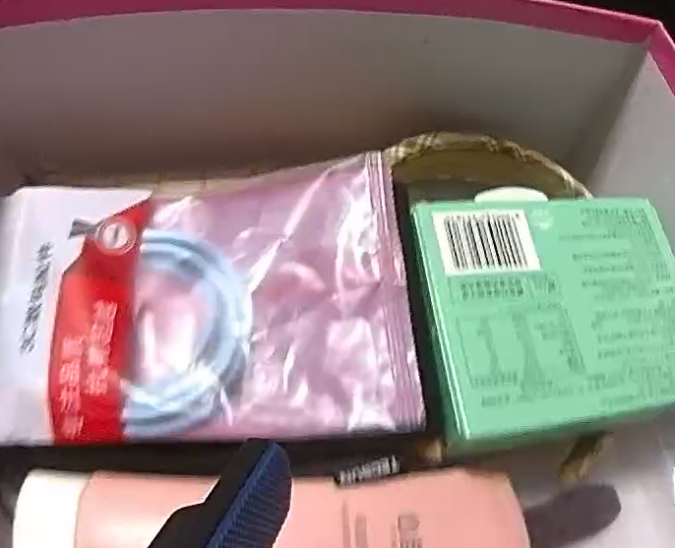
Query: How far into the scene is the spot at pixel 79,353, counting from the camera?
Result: 7.4 inches
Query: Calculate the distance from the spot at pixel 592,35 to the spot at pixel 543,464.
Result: 7.0 inches
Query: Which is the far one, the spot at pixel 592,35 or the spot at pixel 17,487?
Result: the spot at pixel 592,35
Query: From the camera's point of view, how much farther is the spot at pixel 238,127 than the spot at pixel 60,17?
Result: 2.2 inches
